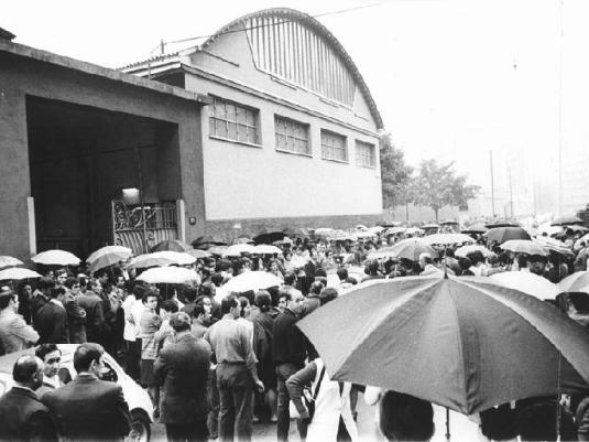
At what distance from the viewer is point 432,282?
3179 mm

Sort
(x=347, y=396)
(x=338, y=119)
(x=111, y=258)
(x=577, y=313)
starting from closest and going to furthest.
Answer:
(x=347, y=396) < (x=577, y=313) < (x=111, y=258) < (x=338, y=119)

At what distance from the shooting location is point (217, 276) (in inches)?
398

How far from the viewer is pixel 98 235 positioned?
2023 centimetres

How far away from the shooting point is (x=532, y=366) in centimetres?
275

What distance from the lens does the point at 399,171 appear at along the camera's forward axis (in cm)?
4450

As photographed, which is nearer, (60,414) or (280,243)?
(60,414)

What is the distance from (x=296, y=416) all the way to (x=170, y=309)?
2.33 meters

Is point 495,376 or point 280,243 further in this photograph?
point 280,243

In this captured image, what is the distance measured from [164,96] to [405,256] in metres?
11.1

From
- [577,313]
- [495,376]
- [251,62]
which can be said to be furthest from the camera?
[251,62]

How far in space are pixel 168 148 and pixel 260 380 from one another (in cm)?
1379

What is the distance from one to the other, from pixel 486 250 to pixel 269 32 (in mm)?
17641

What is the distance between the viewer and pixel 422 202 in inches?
2172

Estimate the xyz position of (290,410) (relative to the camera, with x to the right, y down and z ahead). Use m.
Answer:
(-0.05, 2.04, 5.40)

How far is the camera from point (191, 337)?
507 centimetres

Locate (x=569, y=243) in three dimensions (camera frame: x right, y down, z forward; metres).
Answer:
(9.12, 0.73, 16.72)

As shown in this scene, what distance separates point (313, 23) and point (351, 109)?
7253 millimetres

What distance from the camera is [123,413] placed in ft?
12.7

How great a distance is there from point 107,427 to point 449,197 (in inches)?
2139

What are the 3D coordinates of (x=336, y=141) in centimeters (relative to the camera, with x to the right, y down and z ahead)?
(269, -511, 3227)

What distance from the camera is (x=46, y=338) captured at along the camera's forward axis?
742cm

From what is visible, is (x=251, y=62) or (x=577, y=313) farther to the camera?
(x=251, y=62)
